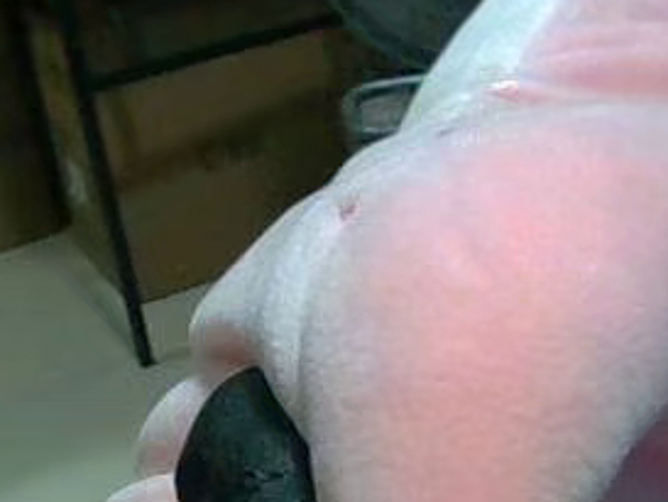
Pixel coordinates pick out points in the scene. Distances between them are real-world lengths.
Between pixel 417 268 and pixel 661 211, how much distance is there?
0.063 ft

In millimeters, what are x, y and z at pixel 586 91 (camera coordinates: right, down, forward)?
(28, -18, 118)

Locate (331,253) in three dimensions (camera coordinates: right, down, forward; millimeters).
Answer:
(0, 0, 70)

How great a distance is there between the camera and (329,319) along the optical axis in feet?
0.21

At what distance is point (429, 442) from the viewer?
0.06 metres

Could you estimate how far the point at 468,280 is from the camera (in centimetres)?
6.2

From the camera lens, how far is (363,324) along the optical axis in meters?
0.06

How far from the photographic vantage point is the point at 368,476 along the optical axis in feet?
0.20

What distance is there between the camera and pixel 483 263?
6.3 cm

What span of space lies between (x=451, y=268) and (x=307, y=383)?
0.041 ft

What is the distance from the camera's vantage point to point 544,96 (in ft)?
0.38

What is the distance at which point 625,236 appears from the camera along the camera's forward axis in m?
0.07

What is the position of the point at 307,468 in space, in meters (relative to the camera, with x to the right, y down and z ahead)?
(-0.002, 0.015, 0.068)

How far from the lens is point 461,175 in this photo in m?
0.07
